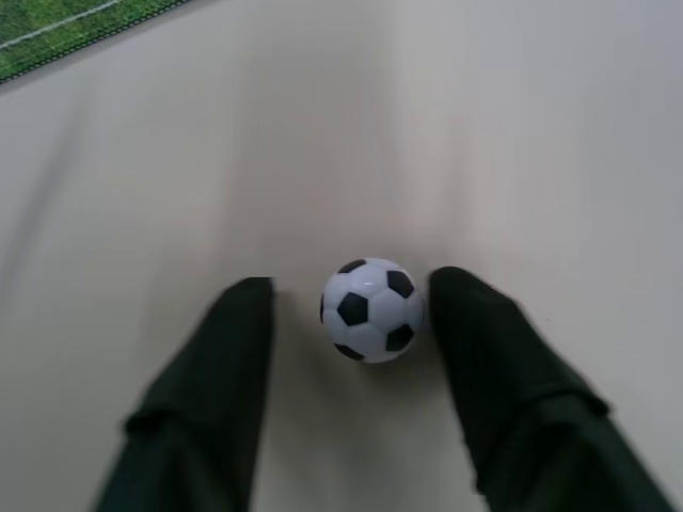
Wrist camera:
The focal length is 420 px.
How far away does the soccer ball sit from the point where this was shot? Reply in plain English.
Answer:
It's roughly 85 mm from the lens.
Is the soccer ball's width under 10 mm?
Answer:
No.
